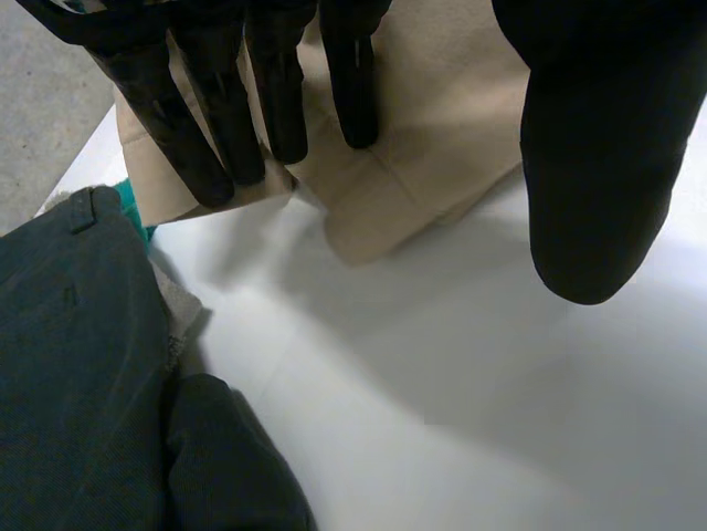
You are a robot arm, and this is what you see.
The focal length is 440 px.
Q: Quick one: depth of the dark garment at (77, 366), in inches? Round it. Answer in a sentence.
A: The estimated depth of the dark garment at (77, 366) from the camera is 7 in.
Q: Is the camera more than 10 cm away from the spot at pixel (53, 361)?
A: yes
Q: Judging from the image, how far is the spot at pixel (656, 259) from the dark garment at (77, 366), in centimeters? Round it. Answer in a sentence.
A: A string stretched from the spot at pixel (656, 259) to the dark garment at (77, 366) would measure 21 cm.
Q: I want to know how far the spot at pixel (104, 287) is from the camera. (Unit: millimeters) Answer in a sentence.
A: The camera sees the spot at pixel (104, 287) at a depth of 194 mm.
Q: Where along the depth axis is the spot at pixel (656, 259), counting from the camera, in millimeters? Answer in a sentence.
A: From the viewpoint of this photo, the spot at pixel (656, 259) is 122 mm away.
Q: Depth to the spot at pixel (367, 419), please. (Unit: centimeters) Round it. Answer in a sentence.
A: The camera is separated from the spot at pixel (367, 419) by 14 cm.
